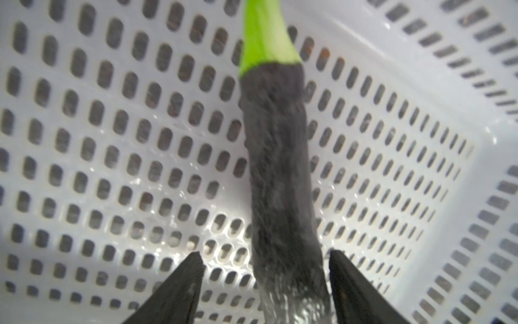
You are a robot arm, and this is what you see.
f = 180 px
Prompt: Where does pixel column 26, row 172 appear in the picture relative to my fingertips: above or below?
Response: In the picture, pixel column 26, row 172 is above the fingertips.

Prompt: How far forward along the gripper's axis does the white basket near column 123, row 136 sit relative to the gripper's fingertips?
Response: Along where the gripper points, the separation between its tips and the white basket near column 123, row 136 is 0.7in.

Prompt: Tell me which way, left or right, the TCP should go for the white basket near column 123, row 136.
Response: To reach the white basket near column 123, row 136, the hand has to go left.

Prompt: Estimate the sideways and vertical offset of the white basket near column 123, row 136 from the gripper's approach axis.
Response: In gripper coordinates, pointing the fingers straight at the white basket near column 123, row 136 calls for a shift of 2.4in left and 2.3in up.

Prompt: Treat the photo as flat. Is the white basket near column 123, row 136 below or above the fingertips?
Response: The white basket near column 123, row 136 appears above the fingertips in the photo.

